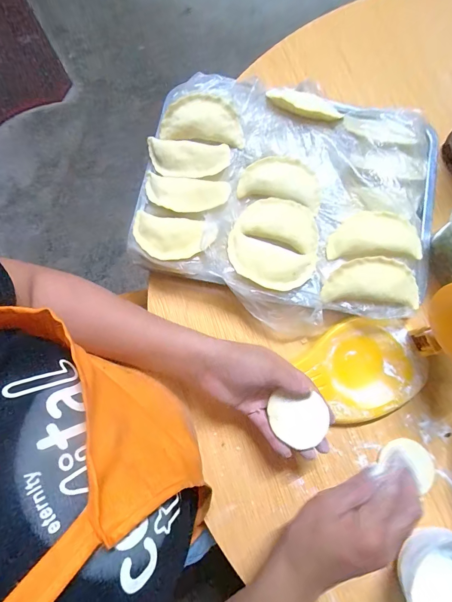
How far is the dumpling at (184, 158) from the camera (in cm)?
42.2
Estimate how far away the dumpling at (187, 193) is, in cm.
41.1
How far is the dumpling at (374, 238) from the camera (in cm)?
39.6
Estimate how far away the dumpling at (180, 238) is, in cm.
39.9
